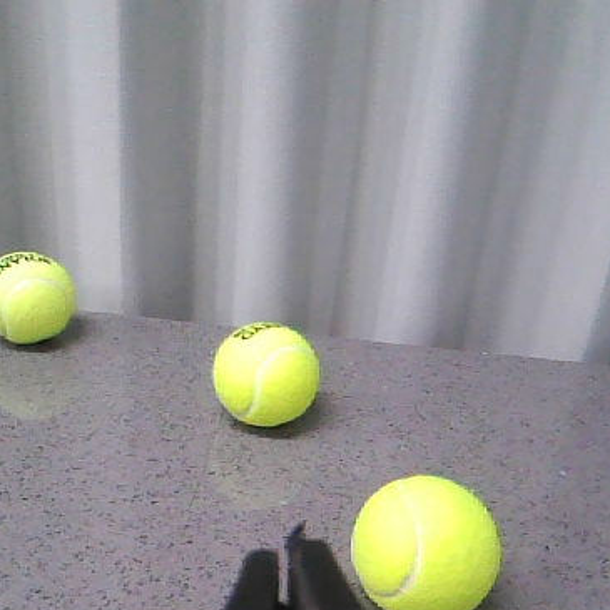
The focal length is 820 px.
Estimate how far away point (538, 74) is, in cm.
60.8
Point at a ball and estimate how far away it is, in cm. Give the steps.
Position in the image: (425, 547)
Opposite edges: (351, 549), (500, 549)
Size in pixels = 500 - 351 = 149 px
True size ~ 6.6 cm
Depth = focal length * true size / size in pixels = 820 * 6.6 / 149 = 36.3 cm
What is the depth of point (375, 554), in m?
0.366
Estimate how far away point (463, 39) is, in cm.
57.6
